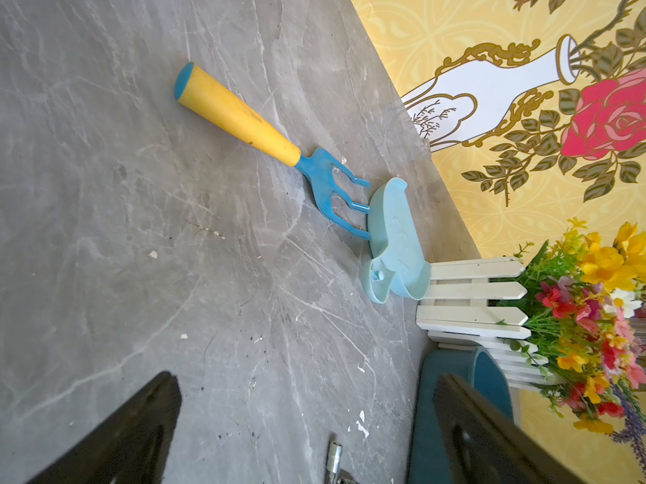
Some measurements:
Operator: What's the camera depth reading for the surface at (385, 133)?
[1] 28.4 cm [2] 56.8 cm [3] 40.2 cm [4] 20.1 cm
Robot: [3] 40.2 cm
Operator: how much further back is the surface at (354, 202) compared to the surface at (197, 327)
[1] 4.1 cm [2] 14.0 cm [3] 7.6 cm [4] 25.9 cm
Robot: [2] 14.0 cm
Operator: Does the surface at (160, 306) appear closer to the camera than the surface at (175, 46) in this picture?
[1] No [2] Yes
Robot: [2] Yes
